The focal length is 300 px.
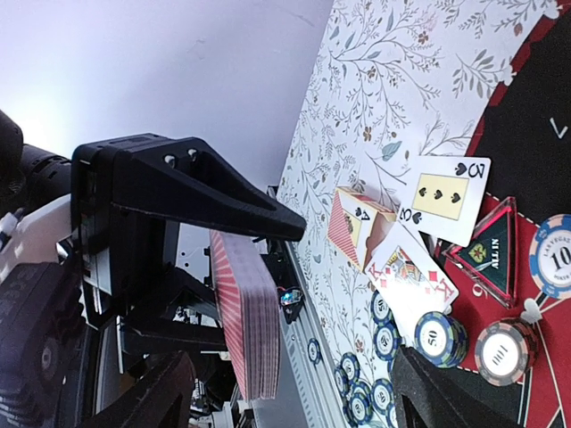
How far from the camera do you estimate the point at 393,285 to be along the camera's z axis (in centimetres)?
25.2

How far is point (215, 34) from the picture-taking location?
18.68 inches

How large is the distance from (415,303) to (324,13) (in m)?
0.518

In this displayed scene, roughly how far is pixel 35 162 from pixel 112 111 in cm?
45.5

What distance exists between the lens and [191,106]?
0.551 meters

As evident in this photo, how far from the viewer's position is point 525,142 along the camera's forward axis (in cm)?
14.6

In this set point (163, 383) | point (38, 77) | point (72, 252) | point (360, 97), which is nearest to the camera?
point (163, 383)

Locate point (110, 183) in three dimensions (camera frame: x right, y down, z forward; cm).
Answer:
(-6.8, -1.1, 10.4)

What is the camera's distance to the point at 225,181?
14.4 cm

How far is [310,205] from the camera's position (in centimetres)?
47.2

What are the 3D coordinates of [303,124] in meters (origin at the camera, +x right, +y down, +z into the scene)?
(0.029, -0.153, 0.516)

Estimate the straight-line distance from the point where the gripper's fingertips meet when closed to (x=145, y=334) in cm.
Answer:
8.0

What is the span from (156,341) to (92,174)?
8.5 cm

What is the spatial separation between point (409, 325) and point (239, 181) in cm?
18.9

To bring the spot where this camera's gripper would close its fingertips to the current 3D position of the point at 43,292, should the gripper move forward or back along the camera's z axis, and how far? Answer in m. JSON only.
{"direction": "back", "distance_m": 0.022}

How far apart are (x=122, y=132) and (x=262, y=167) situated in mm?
315

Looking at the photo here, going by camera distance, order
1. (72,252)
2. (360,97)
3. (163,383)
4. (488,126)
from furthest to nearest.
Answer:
(360,97)
(488,126)
(72,252)
(163,383)

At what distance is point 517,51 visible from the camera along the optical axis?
0.143m

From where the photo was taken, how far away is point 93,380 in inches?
127.12

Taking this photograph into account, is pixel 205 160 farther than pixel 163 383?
Yes

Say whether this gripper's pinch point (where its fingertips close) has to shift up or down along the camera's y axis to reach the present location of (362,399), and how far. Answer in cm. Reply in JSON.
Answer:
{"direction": "down", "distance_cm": 14.9}

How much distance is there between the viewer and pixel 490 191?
17.3 centimetres

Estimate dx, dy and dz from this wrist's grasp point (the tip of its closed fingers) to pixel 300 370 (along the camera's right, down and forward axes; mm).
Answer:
(20, 203, 352)

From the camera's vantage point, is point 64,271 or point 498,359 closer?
point 64,271

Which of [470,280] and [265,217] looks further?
[470,280]

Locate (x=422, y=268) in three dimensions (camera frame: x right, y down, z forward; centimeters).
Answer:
(10.9, 4.6, 22.6)

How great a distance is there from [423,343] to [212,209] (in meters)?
0.181
